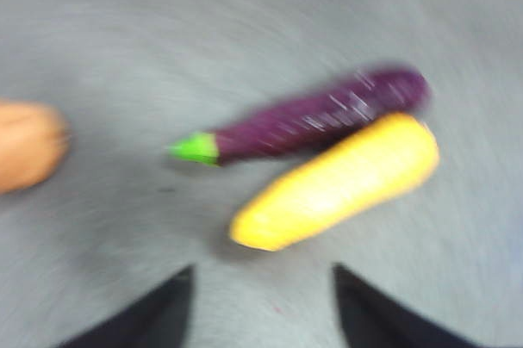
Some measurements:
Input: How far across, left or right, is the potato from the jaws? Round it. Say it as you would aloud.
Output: Left fifteen centimetres
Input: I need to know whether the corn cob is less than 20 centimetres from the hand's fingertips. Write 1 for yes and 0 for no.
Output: 1
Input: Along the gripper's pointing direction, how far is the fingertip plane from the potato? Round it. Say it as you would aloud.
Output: Thirteen centimetres
